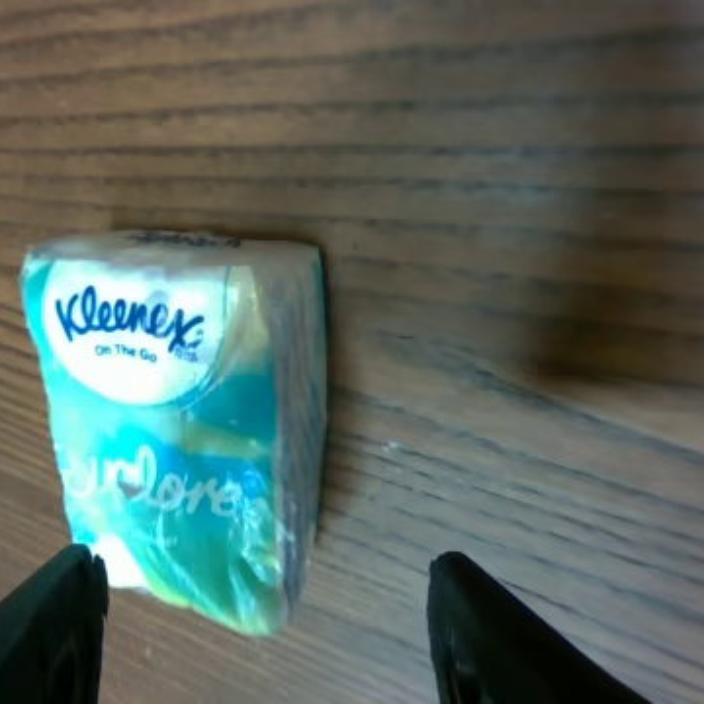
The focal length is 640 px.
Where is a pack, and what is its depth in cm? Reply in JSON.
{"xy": [180, 431], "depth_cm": 11.0}
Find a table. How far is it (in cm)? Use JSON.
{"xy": [640, 233], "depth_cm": 9.7}
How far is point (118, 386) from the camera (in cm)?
11.1
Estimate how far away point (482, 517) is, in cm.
12.6
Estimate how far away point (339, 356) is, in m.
0.127
